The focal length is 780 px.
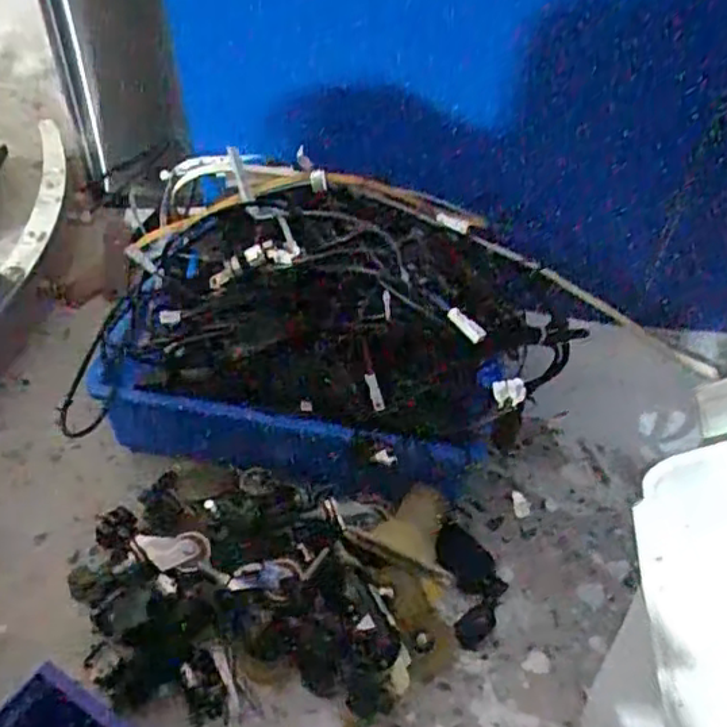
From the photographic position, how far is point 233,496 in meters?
0.554

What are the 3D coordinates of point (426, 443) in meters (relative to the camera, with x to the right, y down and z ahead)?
(0.045, 0.057, 0.552)

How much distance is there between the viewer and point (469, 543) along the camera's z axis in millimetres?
553

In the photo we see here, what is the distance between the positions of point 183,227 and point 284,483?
20.3 cm

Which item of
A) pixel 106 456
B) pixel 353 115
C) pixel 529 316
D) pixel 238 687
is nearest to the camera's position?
pixel 238 687

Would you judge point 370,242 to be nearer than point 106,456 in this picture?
Yes

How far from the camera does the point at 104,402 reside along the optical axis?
550 mm

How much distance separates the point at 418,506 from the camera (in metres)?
0.554

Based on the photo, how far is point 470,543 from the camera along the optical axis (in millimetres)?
554

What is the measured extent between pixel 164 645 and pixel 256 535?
9.1 cm

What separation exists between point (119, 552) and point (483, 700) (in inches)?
10.43

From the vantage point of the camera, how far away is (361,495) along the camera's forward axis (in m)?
0.552

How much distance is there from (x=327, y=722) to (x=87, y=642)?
0.538ft

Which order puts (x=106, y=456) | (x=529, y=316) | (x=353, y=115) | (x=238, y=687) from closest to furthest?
(x=238, y=687)
(x=529, y=316)
(x=106, y=456)
(x=353, y=115)

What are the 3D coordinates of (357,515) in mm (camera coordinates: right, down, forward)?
(-4, 108, 551)

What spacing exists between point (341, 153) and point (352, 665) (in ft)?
1.503

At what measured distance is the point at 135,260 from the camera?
58.6 cm

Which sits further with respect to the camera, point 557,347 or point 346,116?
point 346,116

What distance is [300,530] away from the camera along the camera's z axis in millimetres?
540

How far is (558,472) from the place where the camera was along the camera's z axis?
619 millimetres

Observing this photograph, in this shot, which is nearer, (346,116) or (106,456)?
(106,456)

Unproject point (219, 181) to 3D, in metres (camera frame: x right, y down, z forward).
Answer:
(-0.106, -0.133, 0.571)

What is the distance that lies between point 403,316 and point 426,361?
1.36 inches
